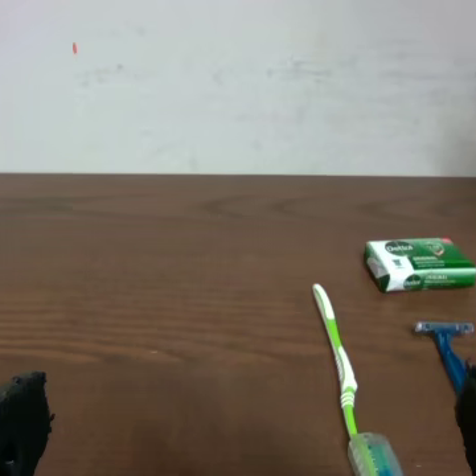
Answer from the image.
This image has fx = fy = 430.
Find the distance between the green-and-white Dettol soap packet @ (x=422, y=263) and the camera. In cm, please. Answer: The camera is 38.5 cm from the green-and-white Dettol soap packet @ (x=422, y=263).
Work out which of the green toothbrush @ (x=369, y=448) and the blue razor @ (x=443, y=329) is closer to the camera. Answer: The green toothbrush, by the look of it.
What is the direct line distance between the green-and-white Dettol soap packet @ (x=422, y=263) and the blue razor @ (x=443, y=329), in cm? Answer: Estimated: 6.8 cm.
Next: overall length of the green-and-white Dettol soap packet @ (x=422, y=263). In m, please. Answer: close to 0.092 m
